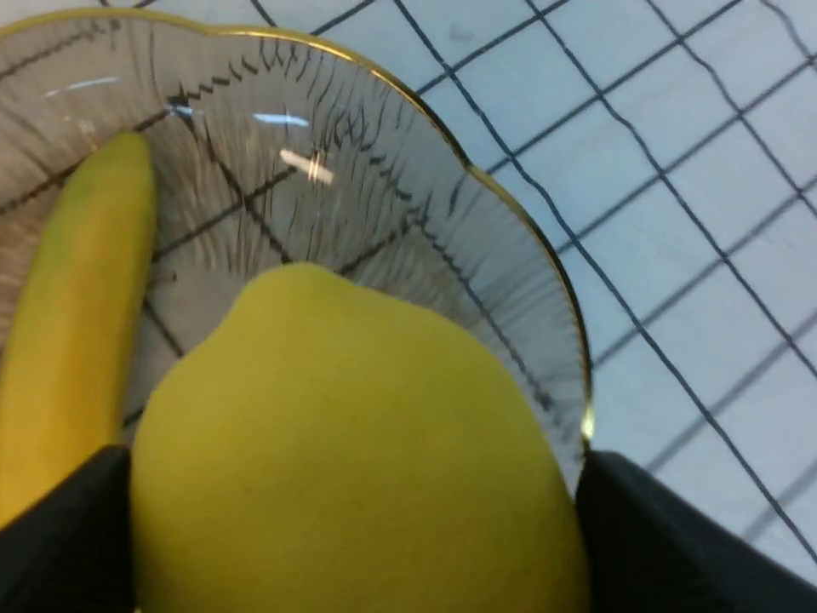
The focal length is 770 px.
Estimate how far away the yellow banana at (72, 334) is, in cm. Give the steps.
True size ≈ 3.1 cm
Edges: (12, 324), (131, 345)
Size in the image = √((131 - 12)² + (345 - 324)²) = 121 px
Depth = focal length × true size / size in the image = 770 × 3.1 / 121 = 19.7 cm
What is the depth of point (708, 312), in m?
0.297
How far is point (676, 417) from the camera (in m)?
0.282
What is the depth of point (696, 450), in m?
0.281
